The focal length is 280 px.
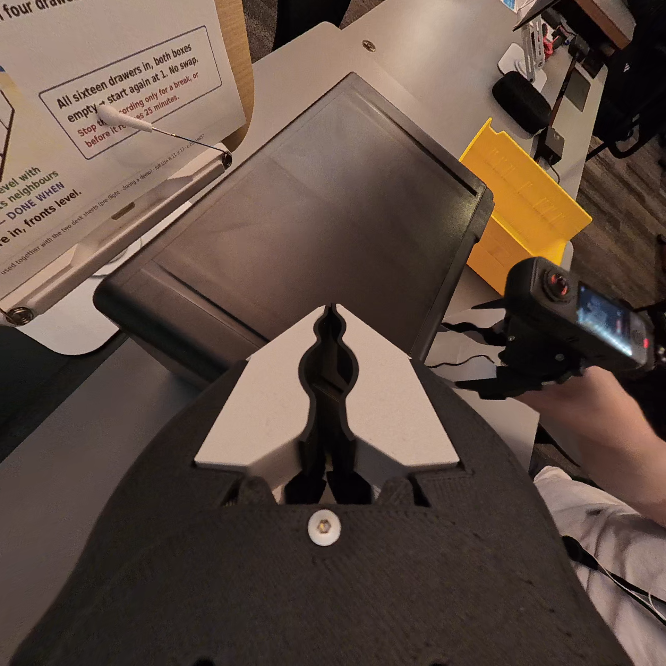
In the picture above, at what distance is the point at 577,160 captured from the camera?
88.3cm

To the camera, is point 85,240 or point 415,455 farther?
point 85,240

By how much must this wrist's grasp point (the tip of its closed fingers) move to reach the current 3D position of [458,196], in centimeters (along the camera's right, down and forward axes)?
(10.3, -9.6, 7.4)

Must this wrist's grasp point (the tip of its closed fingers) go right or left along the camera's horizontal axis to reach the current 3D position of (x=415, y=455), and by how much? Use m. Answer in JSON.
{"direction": "right", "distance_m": 0.020}

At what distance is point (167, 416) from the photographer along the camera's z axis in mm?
297

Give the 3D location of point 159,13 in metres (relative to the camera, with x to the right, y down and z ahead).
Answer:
(-0.108, -0.198, 0.174)

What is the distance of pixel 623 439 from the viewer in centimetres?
26.2

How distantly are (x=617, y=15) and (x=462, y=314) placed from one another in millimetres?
1872

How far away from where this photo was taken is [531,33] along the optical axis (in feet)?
2.98

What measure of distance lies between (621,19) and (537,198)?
1.46m

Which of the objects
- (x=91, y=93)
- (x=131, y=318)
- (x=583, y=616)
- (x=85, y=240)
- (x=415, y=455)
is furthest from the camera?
(x=85, y=240)

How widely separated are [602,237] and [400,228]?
117.20 inches

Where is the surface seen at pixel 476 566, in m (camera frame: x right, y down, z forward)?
(0.023, 0.038, 0.045)

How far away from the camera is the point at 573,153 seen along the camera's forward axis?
0.89 m

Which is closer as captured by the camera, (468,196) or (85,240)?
(85,240)

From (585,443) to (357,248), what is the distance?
33.2 centimetres

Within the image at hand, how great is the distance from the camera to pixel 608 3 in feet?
3.83

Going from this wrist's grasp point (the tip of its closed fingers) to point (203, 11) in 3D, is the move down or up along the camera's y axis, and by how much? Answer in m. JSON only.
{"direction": "up", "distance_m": 0.209}

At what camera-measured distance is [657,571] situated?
374 mm

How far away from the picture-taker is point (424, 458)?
6.5 cm

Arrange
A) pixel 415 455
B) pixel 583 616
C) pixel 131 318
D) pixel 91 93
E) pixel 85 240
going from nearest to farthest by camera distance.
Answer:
pixel 583 616 < pixel 415 455 < pixel 131 318 < pixel 91 93 < pixel 85 240

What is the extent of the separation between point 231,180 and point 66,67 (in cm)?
10.2

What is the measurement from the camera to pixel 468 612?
4.1 cm

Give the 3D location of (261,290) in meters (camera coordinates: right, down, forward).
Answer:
(-0.038, -0.022, 0.147)

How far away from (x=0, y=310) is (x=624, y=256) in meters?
3.35

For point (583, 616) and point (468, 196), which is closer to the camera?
point (583, 616)

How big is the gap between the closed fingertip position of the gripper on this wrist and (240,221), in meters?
0.07
